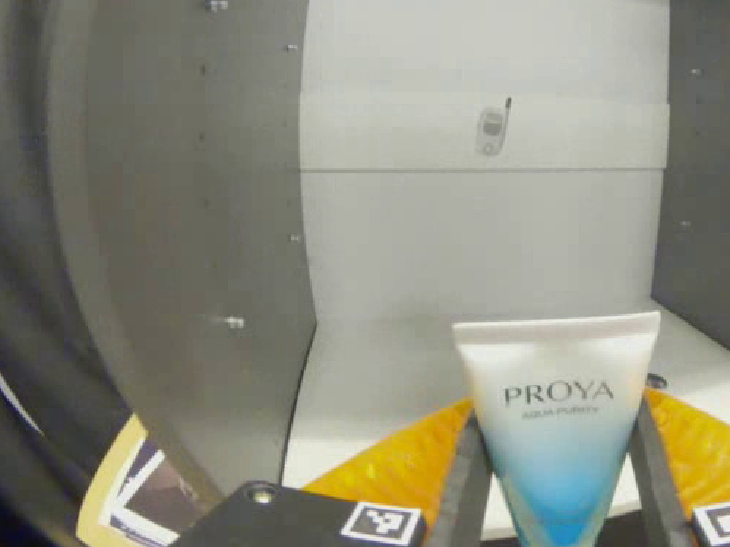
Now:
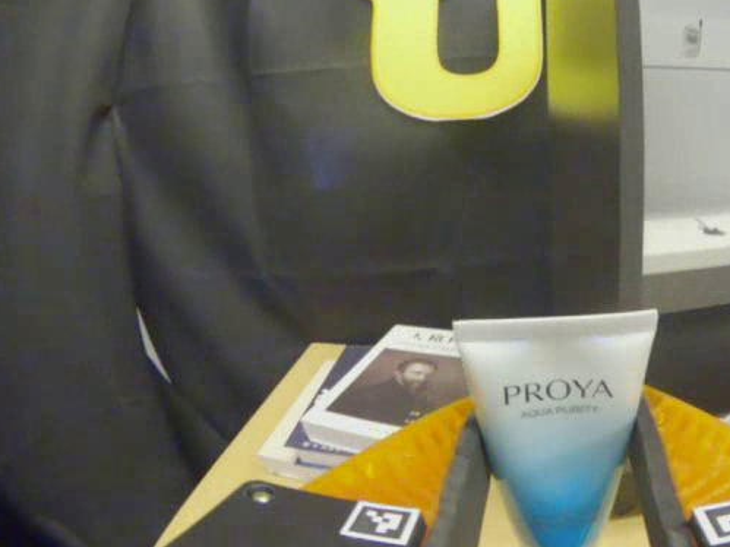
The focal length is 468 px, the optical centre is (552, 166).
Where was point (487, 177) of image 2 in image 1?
hidden
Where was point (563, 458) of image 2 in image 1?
moved
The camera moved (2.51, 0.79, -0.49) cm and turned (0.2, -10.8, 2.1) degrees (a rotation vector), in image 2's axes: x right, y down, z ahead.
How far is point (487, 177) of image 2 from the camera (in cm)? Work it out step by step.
Same point in image 1: hidden, so can't triangulate
Depth ≈ 66.1 cm
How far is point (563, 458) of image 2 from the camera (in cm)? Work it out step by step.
Same point in image 1: it moved, so can't triangulate
Depth ≈ 9.0 cm
